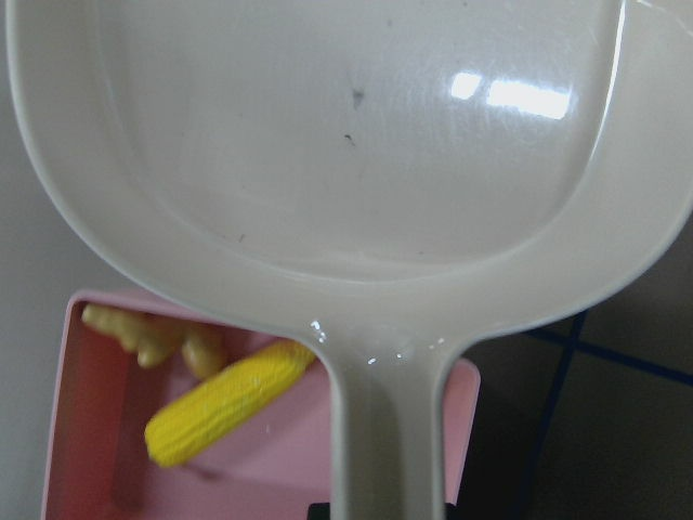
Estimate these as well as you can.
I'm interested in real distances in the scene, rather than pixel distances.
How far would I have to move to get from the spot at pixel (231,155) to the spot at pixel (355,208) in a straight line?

49 mm

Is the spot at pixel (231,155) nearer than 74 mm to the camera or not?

nope

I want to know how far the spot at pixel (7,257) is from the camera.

491 mm

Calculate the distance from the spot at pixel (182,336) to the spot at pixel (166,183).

303 mm

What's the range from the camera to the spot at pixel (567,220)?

177 mm

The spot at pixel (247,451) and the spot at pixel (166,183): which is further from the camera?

the spot at pixel (247,451)

